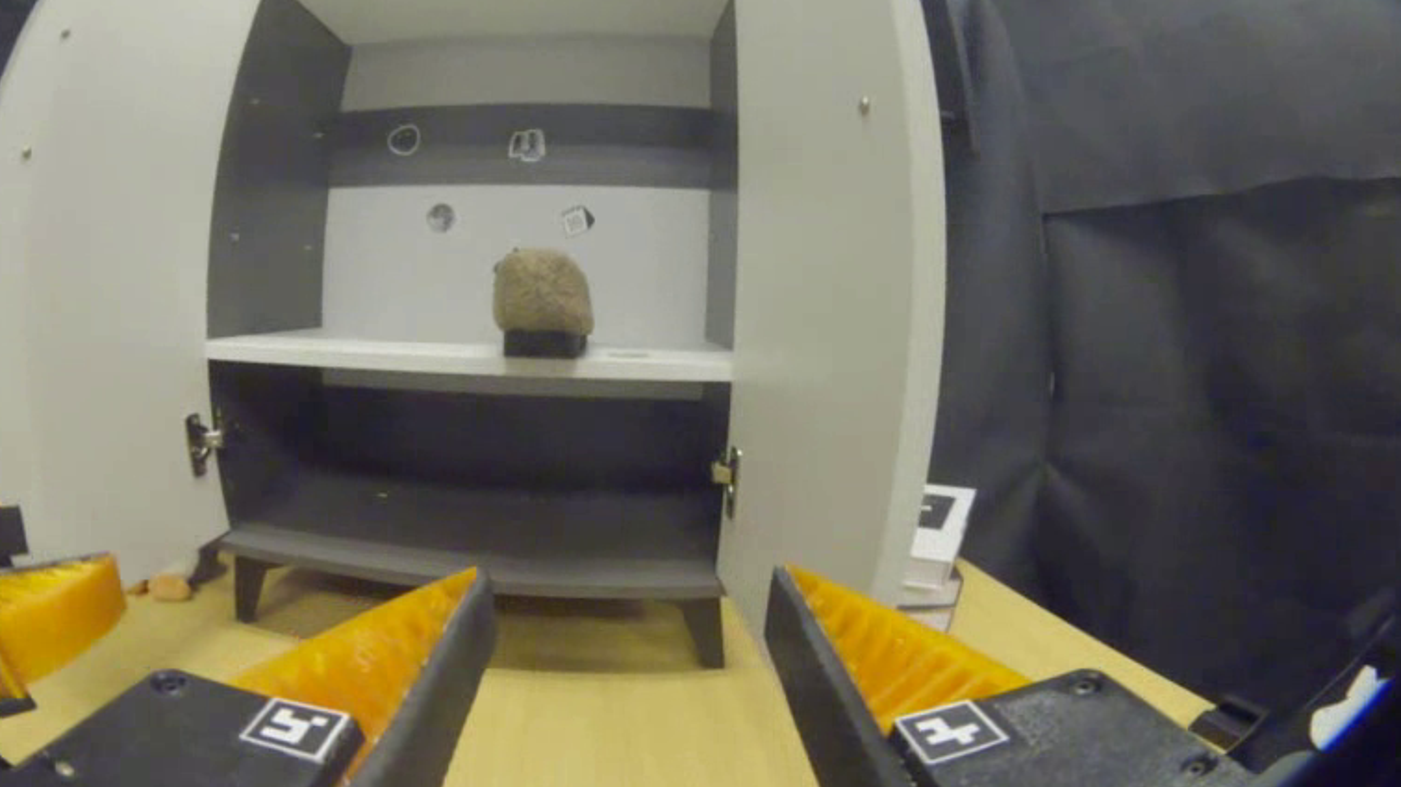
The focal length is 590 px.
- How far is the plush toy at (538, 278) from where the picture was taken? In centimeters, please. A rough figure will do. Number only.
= 41
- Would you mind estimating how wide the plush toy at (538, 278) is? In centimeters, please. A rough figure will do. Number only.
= 7
